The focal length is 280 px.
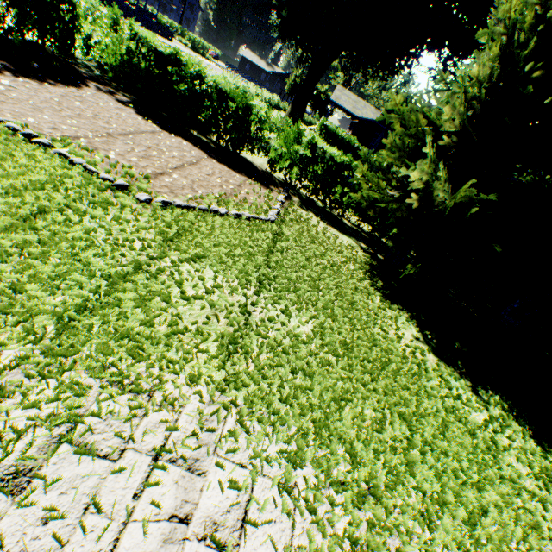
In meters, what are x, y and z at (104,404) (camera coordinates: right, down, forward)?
(-1.31, 0.98, 2.12)

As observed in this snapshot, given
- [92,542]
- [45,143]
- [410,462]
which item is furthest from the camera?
[45,143]

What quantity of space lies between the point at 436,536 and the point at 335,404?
4.52 feet

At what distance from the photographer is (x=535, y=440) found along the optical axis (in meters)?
4.69

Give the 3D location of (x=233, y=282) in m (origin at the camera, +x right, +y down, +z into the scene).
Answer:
(-0.63, 0.10, 4.06)

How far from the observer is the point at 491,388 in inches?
215

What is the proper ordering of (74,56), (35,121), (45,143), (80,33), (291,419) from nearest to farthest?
(291,419)
(45,143)
(35,121)
(80,33)
(74,56)

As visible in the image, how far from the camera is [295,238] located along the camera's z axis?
20.6 feet

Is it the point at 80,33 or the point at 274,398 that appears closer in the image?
the point at 274,398

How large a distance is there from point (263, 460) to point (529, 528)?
11.1ft

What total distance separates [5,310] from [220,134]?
8.26m

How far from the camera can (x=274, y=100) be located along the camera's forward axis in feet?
128

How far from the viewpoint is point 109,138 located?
5758 mm

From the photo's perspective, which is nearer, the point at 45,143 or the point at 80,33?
the point at 45,143

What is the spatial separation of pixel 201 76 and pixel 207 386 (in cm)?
897

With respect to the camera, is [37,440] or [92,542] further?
[37,440]

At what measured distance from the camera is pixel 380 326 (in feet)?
16.7

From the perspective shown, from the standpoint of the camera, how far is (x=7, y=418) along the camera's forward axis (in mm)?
1774

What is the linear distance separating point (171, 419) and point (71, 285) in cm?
167

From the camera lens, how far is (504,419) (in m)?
4.71

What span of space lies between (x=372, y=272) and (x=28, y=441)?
6.67m

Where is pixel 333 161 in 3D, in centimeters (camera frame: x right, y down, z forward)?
(193, -385, 929)

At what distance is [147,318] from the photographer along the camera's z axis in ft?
9.15
